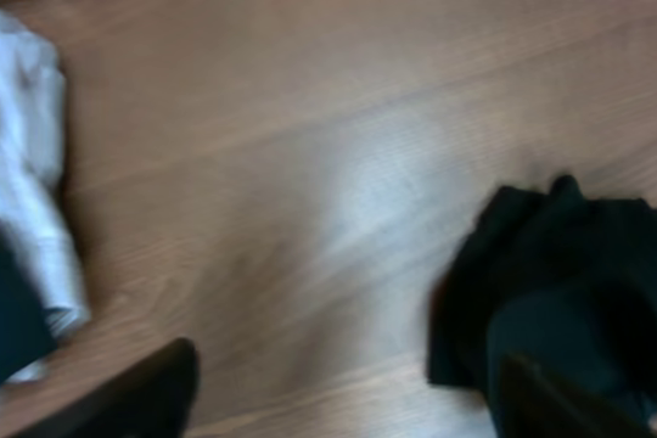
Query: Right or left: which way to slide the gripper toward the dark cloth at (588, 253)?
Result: Right
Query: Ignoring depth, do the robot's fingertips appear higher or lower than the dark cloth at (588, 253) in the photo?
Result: Lower
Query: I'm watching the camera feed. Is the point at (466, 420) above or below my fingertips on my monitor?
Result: Below
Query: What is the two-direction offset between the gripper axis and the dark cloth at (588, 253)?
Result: 7.2 inches right and 3.3 inches down
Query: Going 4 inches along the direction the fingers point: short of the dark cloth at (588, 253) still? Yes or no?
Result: Yes
